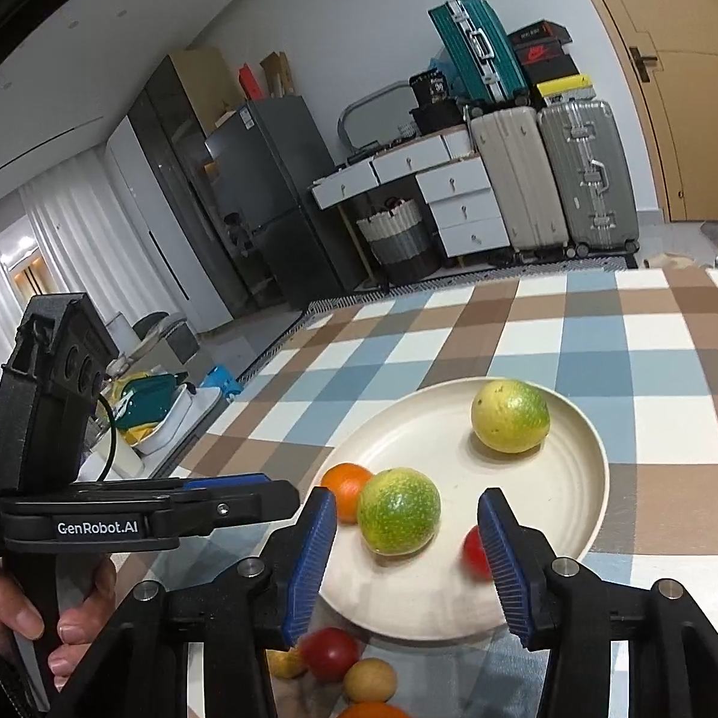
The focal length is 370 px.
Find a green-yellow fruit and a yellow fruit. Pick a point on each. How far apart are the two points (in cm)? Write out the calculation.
Green-yellow fruit: at (399, 519), depth: about 18.9 cm
Yellow fruit: at (510, 414), depth: about 21.9 cm
Difference in the image plane: about 8.6 cm
Depth difference = 21.9 - 18.9 = 3.0 cm
Straight-line distance = sqrt(difference in the image plane^2 + depth difference^2) = sqrt(8.6^2 + 3.0^2) = 9.1 cm
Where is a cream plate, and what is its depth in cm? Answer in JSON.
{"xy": [563, 472], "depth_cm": 21.5}
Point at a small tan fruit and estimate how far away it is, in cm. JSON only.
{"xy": [368, 679], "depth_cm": 14.0}
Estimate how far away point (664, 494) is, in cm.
17.7
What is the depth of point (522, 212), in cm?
151.0
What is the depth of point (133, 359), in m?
1.19
